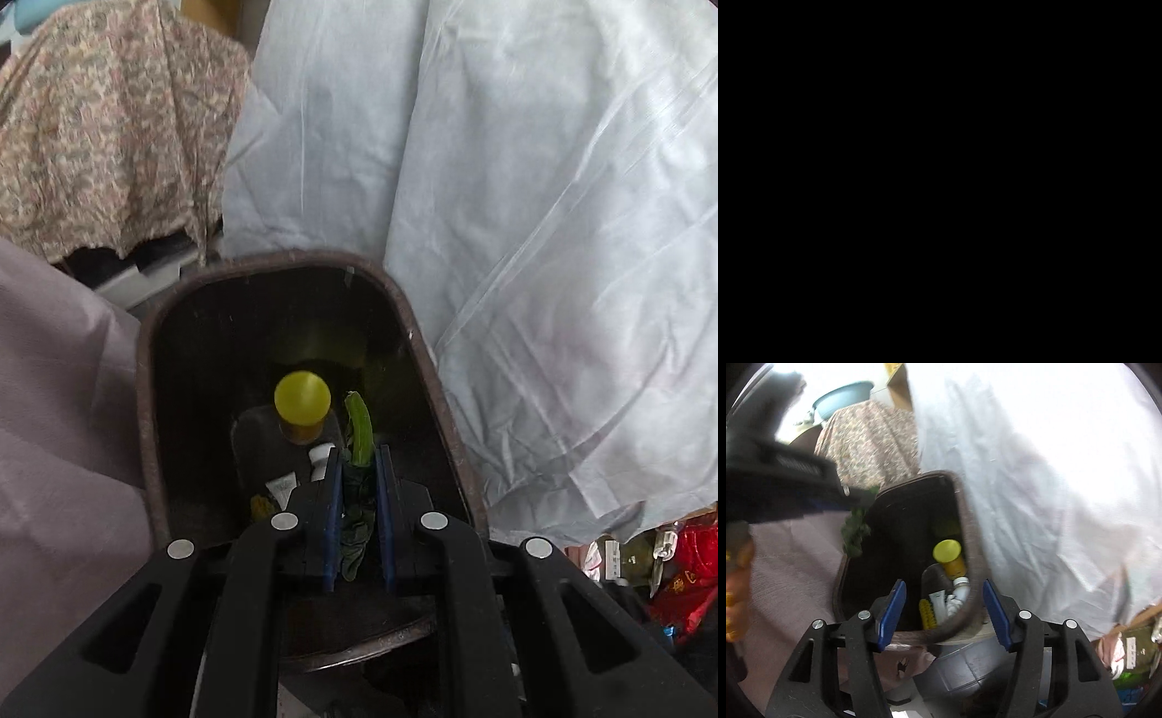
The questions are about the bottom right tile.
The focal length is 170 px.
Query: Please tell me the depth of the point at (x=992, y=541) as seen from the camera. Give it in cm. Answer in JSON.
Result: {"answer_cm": 35.6}
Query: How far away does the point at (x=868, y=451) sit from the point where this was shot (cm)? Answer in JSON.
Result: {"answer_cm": 61.5}
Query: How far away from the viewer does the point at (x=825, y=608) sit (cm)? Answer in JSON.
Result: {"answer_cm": 17.1}
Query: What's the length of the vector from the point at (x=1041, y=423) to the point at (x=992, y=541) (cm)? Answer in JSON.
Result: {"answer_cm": 27.1}
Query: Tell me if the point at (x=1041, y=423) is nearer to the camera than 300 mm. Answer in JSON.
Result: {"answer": true}
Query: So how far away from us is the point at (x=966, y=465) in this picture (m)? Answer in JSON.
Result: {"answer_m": 0.318}
